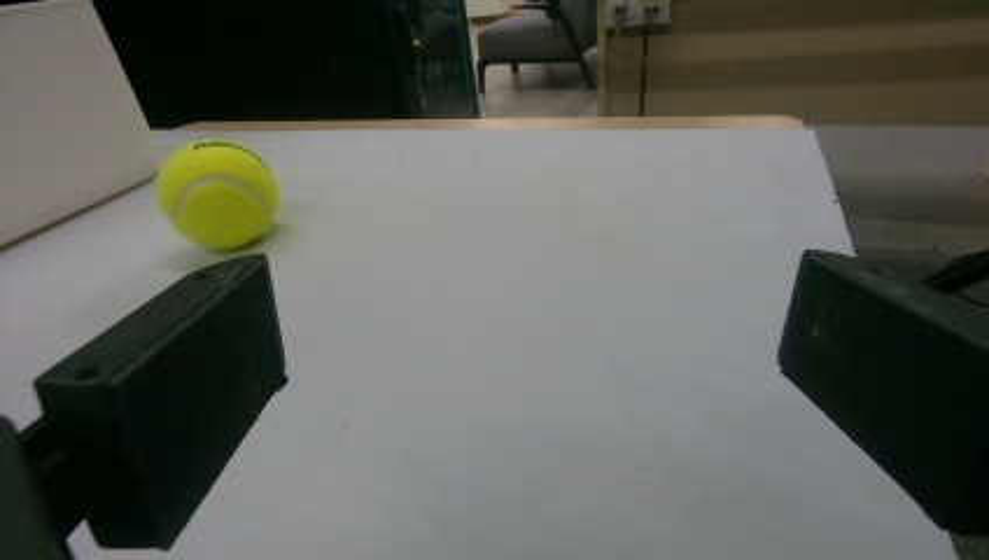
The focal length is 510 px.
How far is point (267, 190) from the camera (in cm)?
30.8
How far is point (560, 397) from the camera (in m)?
0.181
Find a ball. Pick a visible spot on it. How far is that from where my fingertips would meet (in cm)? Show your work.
Where the fingertips would meet: pixel (533, 318), depth ≈ 11.2 cm
Ball: pixel (218, 194), depth ≈ 28.7 cm
Forward = object depth - fingertip depth = 28.7 - 11.2 = 17.5 cm
Right of the fingertips ≈ -16.5 cm
Down from the fingertips ≈ -5.8 cm
Distance = sqrt(forward^2 + right^2 + down^2) = sqrt(17.5^2 + (-16.5)^2 + (-5.8)^2) = 24.7 cm
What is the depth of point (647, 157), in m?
0.362
